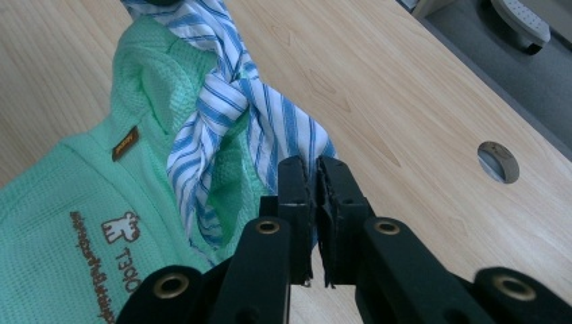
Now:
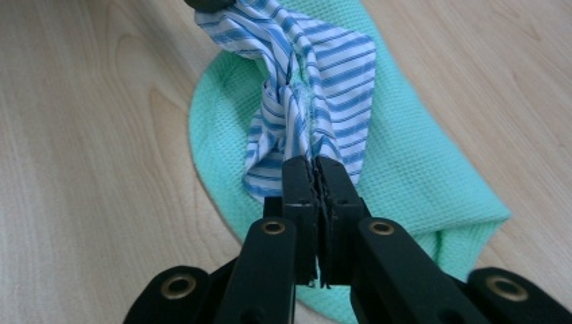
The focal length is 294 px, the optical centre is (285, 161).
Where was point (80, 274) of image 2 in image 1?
out of view
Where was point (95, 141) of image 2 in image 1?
out of view
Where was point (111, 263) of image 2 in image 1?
out of view
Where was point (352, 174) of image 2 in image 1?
hidden
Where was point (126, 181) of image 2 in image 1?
out of view
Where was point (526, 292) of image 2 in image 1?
on the gripper
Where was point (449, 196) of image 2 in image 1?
hidden
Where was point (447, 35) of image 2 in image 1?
hidden
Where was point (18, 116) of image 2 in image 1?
out of view
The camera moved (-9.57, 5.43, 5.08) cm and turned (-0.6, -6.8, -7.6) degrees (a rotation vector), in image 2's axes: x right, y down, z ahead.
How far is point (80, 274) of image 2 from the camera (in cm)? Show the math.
Match in image 1: out of view, so can't triangulate
Estimated depth ~ 12.2 cm
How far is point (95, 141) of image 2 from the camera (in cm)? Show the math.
Match in image 1: out of view, so can't triangulate
Estimated depth ~ 14.5 cm
